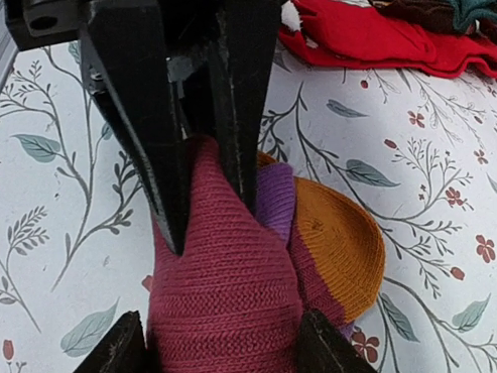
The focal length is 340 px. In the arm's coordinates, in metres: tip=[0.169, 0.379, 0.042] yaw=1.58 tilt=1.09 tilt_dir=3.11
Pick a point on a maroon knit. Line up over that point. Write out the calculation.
Maroon knit: pixel (225, 317)
Going straight down, the gripper lands at: (221, 327)
Offset right in the picture ≈ 0.000 m
Offset up in the picture ≈ 0.000 m
Picture right, in the arm's axes = (cos(yaw), sin(yaw)) = (cos(1.58), sin(1.58)) = (-0.009, 1.000)
Picture up, in the arm's axes = (-sin(yaw), cos(yaw)) = (-1.000, -0.009)
Move = offset right · picture right + offset up · picture up = 0.000 · (-0.009, 1.000) + 0.000 · (-1.000, -0.009) = (0.000, 0.000) m
Goal = tip + move = (0.169, 0.379) + (0.000, 0.000) = (0.169, 0.379) m
Length of the move = √(0.000² + 0.000²) = 0.000 m
Lined up already (within 0.02 m)? 0.000 < 0.02, so yes
